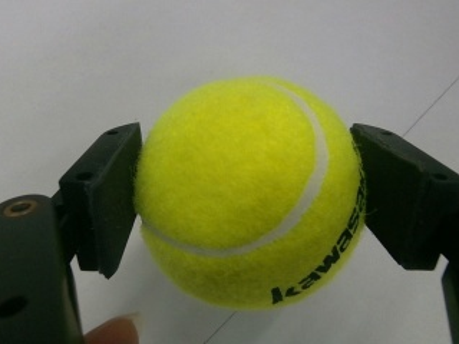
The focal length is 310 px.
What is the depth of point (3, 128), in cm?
15.3
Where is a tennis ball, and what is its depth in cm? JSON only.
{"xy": [248, 189], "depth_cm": 7.7}
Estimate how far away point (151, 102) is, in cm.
16.5
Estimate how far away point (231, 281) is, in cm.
8.1
